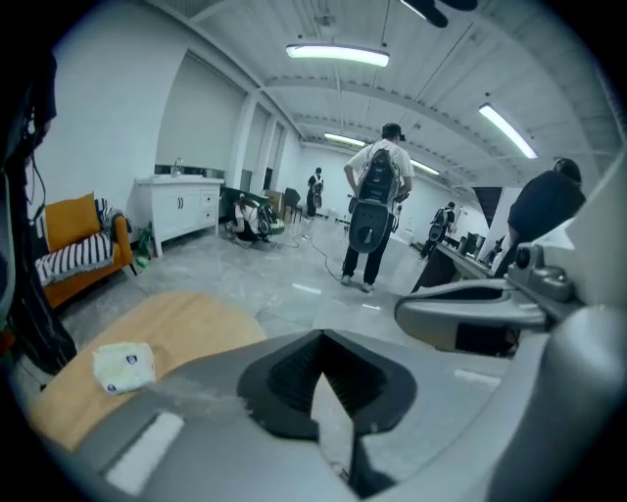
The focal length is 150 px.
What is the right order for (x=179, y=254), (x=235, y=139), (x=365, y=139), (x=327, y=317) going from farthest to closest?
(x=365, y=139) → (x=235, y=139) → (x=179, y=254) → (x=327, y=317)

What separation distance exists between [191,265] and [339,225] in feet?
12.068

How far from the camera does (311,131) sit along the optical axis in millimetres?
3608

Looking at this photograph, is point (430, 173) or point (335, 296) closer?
point (335, 296)

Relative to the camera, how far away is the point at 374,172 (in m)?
1.041

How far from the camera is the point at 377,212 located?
113.2cm

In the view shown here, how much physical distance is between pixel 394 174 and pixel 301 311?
128.0cm

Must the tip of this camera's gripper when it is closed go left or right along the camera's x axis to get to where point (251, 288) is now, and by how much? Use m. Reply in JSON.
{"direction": "left", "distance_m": 0.544}

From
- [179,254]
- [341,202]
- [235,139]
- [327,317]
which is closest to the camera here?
[327,317]

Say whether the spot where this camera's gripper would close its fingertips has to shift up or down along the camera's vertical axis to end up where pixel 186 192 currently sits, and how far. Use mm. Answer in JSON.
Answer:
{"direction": "up", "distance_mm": 728}

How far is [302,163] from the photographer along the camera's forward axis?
432.1cm

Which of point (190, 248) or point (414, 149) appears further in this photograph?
point (414, 149)

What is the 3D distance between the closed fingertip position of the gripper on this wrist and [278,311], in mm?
1014

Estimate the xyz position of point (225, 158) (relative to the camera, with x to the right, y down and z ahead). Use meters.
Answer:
(-1.611, -1.723, 2.111)

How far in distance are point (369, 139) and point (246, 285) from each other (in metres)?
4.175

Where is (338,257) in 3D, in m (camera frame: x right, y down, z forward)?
(0.327, 0.040, 2.130)

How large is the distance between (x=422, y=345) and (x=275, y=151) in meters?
4.764

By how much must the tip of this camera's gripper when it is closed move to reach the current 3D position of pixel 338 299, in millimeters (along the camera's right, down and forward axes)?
(193, 351, 1173)

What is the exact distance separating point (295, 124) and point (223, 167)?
2.320 meters

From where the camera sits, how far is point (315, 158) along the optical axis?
4199 millimetres

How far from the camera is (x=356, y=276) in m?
1.728

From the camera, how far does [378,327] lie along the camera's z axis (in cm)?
106.0

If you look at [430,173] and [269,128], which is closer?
[269,128]

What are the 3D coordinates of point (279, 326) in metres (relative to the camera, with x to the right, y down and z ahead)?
(-0.239, 0.477, 0.898)

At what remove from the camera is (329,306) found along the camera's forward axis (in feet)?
3.886

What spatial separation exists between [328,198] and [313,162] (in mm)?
1290

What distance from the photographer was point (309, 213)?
4.123 meters
